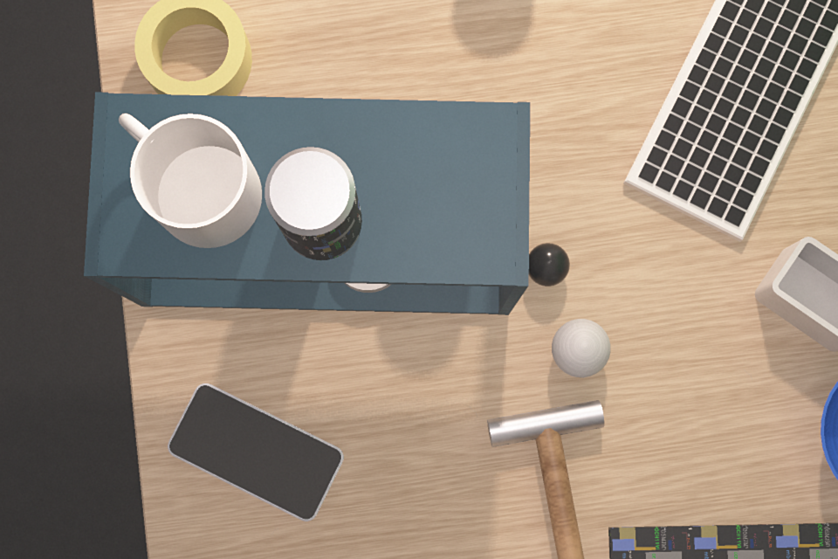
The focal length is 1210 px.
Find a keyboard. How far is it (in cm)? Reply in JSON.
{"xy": [735, 108], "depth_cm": 121.4}
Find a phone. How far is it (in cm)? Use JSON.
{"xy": [256, 452], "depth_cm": 117.0}
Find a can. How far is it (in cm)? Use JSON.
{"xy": [314, 203], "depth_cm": 87.3}
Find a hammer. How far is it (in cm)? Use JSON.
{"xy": [552, 460], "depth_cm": 115.3}
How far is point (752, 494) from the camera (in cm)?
117.4
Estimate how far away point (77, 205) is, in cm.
201.9
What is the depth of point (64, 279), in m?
2.001
